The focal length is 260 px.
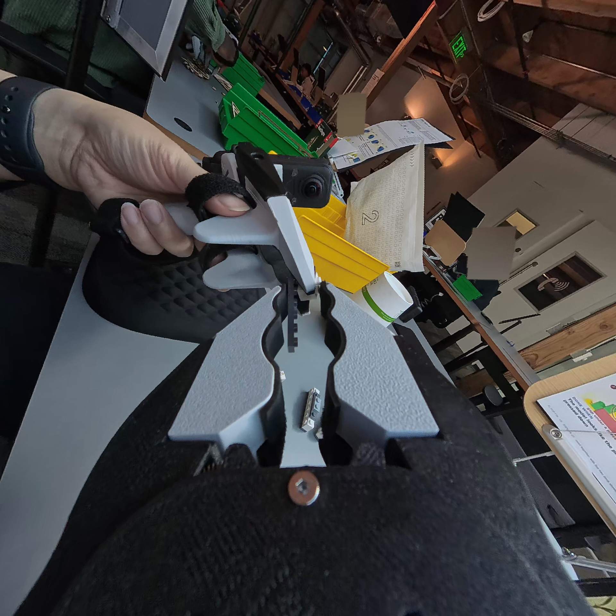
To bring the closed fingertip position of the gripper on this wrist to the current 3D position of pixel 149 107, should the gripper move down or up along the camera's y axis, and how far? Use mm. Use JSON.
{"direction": "up", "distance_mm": 350}

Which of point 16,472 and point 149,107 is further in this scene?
point 149,107

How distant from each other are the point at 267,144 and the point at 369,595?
713 millimetres

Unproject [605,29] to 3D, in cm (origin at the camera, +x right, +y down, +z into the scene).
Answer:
(333.6, -312.3, 289.7)

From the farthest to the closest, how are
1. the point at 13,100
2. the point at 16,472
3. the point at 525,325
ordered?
1. the point at 525,325
2. the point at 13,100
3. the point at 16,472

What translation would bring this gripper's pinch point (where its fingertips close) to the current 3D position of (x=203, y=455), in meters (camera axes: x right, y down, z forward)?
(-0.022, 0.047, -0.094)

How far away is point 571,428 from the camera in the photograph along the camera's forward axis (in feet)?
1.289

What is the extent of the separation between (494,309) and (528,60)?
3860 millimetres

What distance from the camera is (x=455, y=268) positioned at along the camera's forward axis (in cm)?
226.4

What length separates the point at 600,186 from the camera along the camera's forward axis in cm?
357.5

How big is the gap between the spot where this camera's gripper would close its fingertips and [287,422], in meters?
0.172

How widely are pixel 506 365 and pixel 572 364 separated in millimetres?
2206

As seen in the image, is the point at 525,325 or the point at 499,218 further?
the point at 499,218

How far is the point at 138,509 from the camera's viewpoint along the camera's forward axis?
0.051 meters

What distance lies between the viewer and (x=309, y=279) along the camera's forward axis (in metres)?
0.137

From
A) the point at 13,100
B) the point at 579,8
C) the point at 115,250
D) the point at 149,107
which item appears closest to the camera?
the point at 13,100

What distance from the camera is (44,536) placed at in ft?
0.422

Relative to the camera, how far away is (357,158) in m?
0.990

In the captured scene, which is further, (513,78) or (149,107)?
(513,78)

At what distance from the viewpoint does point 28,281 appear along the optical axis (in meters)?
0.274

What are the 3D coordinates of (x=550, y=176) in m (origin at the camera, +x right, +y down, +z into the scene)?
(3.777, -2.045, 4.022)

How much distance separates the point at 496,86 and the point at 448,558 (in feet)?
22.509

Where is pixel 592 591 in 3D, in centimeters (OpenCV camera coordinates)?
(30.4, 30.3, 27.6)

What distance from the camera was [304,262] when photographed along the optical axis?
0.455 feet

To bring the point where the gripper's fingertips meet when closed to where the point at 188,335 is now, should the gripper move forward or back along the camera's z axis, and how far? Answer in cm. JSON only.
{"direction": "forward", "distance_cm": 8.8}

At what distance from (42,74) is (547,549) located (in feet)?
3.519

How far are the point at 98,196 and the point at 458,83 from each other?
22.121 ft
